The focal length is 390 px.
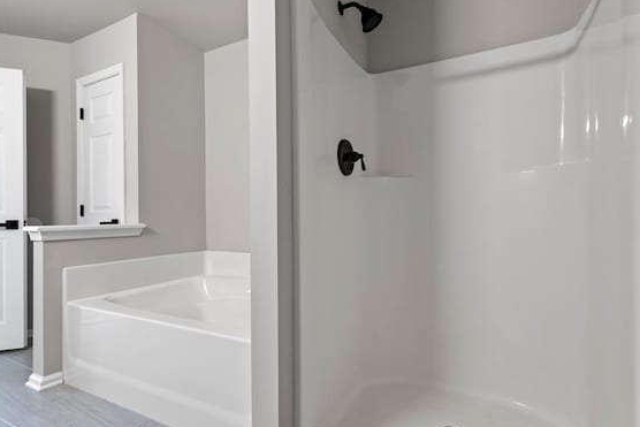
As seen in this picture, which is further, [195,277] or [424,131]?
[195,277]

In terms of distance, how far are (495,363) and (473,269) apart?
408 millimetres

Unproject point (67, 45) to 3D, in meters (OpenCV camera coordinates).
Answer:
(-2.11, -1.41, 3.32)

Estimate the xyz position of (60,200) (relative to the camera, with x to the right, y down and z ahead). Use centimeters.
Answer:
(-216, -11, 331)

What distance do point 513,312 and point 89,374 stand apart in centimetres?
205

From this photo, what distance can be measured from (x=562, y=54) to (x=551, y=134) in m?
0.32

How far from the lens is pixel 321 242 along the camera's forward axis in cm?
143

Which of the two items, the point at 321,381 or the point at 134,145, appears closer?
the point at 321,381

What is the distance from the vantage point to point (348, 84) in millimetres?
1725

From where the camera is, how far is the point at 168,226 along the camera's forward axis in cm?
298

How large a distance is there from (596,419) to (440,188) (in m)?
1.05

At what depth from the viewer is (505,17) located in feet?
5.49

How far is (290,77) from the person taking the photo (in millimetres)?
1272

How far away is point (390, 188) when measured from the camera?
1.88 m

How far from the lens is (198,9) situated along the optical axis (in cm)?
271

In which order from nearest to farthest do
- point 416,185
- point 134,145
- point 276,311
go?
point 276,311 < point 416,185 < point 134,145

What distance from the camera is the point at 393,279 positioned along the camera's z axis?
6.14ft

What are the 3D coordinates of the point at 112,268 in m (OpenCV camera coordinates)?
(-1.27, 0.34, 2.41)

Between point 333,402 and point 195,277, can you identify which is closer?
point 333,402

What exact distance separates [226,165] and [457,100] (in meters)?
1.95

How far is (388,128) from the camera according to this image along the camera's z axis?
1974 millimetres

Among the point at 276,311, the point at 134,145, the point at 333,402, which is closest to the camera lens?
the point at 276,311

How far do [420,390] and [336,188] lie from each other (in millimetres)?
1018
